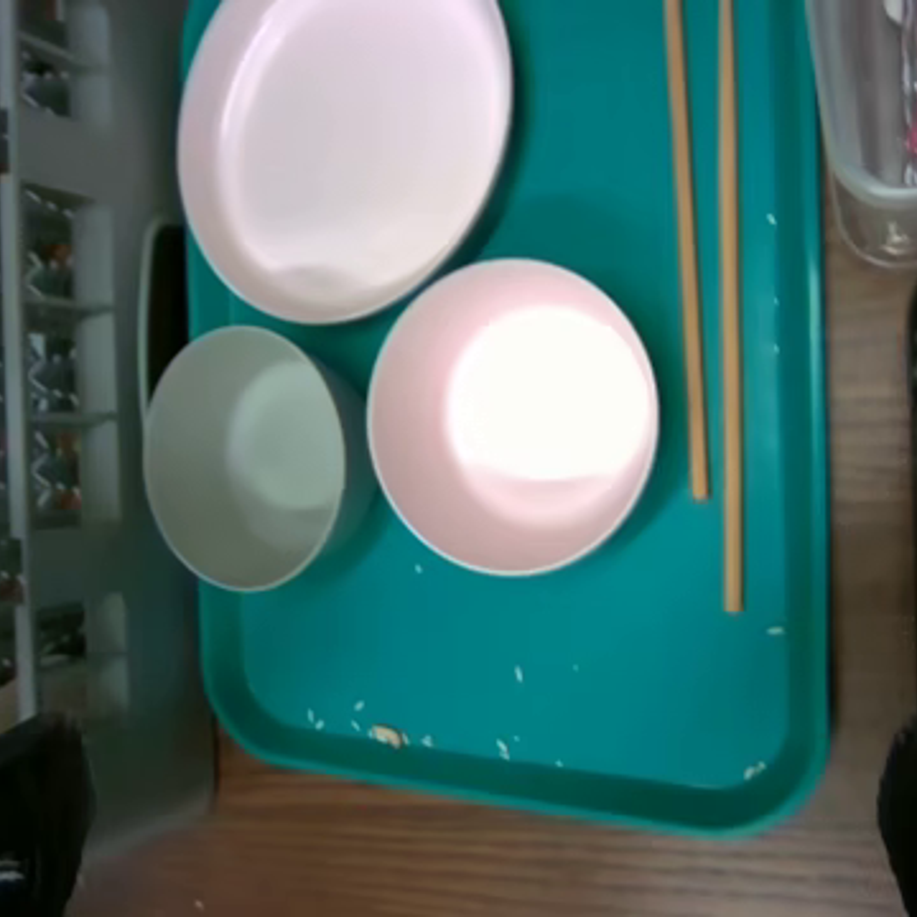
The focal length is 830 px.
Q: Fingertips to the chopstick near (683, 161), what's the distance? Measure in cm.
A: 28.6
Q: right shift needed to reach the white bowl near (515, 396)?
A: Yes.
Q: If we only count the gripper's forward direction, how far is the white bowl near (515, 396) from the fingertips? Measure in cm.
A: 26.3
